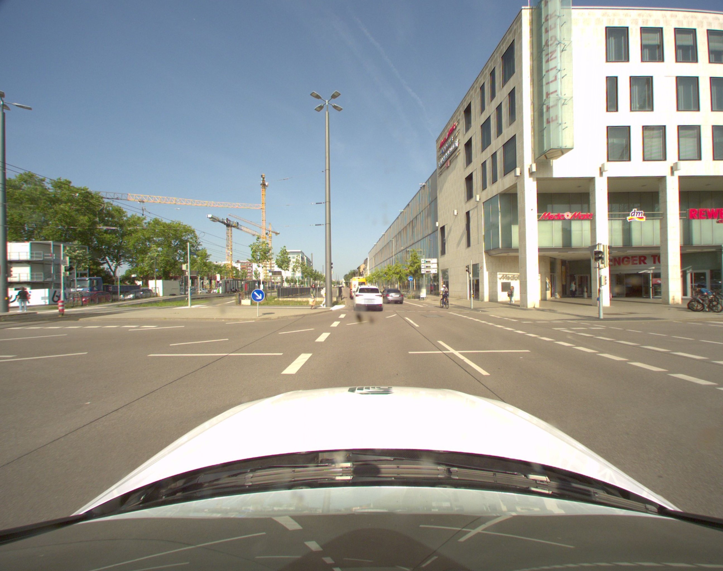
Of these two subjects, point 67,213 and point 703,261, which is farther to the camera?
point 67,213

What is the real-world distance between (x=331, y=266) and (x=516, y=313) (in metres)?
12.2

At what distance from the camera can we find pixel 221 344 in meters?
7.63

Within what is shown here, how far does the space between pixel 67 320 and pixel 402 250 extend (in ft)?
168

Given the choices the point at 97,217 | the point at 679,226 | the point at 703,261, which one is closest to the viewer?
the point at 679,226

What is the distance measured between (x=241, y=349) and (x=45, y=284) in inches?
2118

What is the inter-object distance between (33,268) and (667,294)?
70513mm

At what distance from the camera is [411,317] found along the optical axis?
541 inches

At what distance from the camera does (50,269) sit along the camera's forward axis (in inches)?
1567

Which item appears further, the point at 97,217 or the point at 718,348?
the point at 97,217

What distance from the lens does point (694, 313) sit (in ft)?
48.3

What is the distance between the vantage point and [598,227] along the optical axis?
1921cm

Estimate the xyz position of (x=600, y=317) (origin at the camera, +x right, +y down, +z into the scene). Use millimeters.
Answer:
(11477, 1619, 13262)

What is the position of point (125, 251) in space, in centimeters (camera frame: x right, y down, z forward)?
(-5158, -685, 5791)

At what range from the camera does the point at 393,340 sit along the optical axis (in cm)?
783

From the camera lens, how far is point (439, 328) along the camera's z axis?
1030cm

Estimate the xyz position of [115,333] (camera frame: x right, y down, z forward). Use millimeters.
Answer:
(-8530, 1661, 9189)

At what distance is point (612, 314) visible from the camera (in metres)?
14.9

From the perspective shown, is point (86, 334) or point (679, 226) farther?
point (679, 226)

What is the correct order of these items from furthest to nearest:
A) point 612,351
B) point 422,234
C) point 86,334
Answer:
point 422,234, point 86,334, point 612,351

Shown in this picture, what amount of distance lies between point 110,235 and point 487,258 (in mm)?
74264

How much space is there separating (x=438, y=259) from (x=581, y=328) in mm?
26742

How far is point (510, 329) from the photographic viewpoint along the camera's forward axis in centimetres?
1011
